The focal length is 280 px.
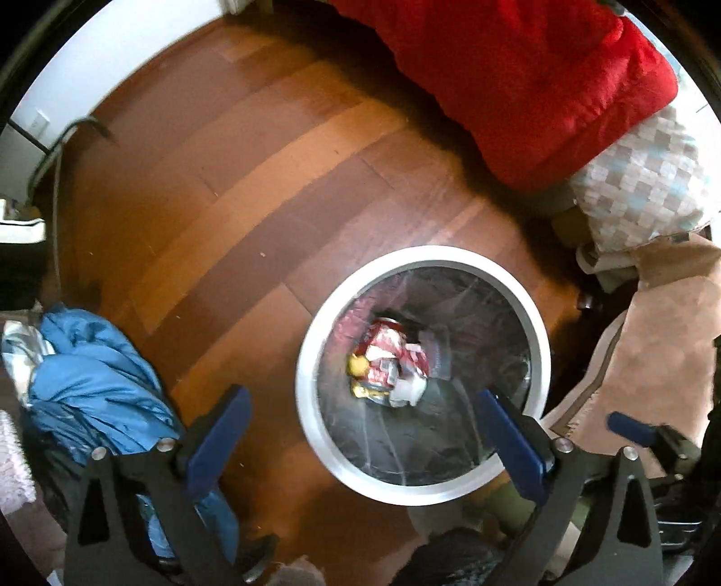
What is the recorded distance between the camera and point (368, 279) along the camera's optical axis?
0.23m

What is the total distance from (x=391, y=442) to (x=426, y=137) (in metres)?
0.62

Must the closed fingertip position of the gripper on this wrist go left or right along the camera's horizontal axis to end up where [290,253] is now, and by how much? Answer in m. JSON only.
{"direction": "left", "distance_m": 0.135}

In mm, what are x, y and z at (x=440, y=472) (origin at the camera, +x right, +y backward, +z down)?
(83, -250, 179)

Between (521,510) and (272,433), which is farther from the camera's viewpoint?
(272,433)

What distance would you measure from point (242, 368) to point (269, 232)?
265mm

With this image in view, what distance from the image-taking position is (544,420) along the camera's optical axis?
0.34 meters

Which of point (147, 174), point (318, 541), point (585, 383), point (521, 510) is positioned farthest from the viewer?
point (147, 174)

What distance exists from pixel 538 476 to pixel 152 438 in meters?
0.50

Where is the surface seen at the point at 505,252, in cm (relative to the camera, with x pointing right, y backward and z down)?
(30.8, -53.5, -11.6)

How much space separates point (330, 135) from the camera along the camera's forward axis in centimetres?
53.3

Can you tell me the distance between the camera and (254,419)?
1.527 feet

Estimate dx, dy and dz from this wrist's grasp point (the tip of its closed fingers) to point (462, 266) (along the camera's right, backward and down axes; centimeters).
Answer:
(9.1, -11.1, -7.1)

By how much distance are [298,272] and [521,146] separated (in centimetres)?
48.1

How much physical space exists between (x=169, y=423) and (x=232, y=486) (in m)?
0.20

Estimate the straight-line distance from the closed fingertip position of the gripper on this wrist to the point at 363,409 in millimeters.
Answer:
313

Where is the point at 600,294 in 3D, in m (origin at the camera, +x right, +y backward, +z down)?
(0.615, -0.517, -0.029)

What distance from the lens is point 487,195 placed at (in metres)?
0.55

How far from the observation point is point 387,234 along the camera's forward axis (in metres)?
0.52

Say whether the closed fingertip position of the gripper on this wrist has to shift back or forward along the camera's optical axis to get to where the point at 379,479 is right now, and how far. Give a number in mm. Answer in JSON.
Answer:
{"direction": "forward", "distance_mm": 99}

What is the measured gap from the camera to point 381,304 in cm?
34.9

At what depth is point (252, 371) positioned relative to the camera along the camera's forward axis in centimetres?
47.5

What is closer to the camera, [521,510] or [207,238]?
[521,510]

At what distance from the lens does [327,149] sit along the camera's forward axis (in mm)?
530

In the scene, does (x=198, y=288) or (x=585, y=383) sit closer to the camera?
(x=585, y=383)

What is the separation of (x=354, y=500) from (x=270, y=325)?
39.2cm

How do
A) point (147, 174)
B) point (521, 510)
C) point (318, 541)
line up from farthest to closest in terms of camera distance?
point (147, 174), point (318, 541), point (521, 510)
